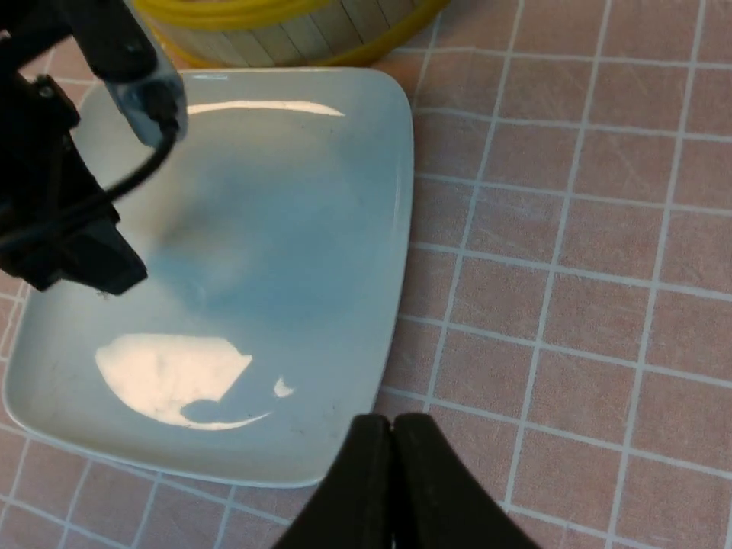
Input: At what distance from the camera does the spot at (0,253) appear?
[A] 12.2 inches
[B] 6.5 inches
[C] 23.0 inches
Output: [A]
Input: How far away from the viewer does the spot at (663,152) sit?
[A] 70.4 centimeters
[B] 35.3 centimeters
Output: [B]
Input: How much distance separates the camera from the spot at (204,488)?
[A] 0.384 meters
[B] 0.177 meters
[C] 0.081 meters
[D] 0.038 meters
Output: [A]
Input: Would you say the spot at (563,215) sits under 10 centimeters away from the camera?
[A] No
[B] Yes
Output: [A]
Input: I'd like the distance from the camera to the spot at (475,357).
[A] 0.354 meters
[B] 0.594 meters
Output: [A]
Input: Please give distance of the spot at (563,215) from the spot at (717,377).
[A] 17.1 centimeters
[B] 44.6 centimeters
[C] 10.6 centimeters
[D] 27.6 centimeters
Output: [C]
